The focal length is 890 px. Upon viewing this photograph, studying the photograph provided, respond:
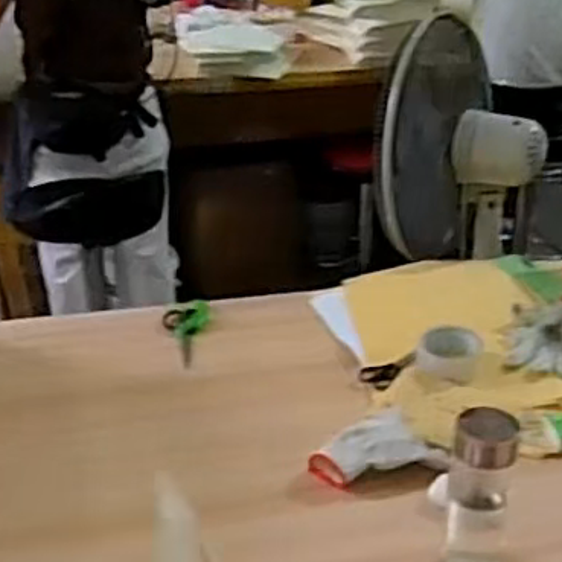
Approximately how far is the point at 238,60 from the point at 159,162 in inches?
23.64

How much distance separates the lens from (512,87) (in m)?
2.472

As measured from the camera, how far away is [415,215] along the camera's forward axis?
1666mm

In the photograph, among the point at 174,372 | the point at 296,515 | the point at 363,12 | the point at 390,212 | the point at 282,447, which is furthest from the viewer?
the point at 363,12

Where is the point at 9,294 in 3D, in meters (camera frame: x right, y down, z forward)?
(-0.835, 0.049, 2.827)

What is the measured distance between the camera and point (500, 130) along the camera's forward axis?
1510 mm

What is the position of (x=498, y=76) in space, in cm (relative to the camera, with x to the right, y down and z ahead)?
(59.6, -55.0, 248.8)

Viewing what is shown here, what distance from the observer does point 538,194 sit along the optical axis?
2.833 metres

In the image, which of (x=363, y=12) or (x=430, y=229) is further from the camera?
(x=363, y=12)

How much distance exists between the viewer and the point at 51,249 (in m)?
2.464

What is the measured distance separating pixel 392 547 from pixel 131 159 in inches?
62.41

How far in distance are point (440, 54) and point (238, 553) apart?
973 millimetres

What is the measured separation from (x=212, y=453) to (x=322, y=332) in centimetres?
28.9

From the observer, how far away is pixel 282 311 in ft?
4.547

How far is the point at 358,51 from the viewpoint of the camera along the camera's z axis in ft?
9.133

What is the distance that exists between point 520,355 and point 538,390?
7.3 cm

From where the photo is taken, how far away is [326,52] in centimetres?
283.9

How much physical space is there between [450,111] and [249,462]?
794 millimetres

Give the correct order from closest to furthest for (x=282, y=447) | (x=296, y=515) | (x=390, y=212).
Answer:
1. (x=296, y=515)
2. (x=282, y=447)
3. (x=390, y=212)

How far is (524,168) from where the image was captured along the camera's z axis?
4.866 feet

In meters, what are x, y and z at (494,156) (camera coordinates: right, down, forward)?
(0.351, -0.202, 1.482)

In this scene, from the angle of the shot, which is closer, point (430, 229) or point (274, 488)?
point (274, 488)

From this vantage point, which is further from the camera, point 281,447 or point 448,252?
point 448,252
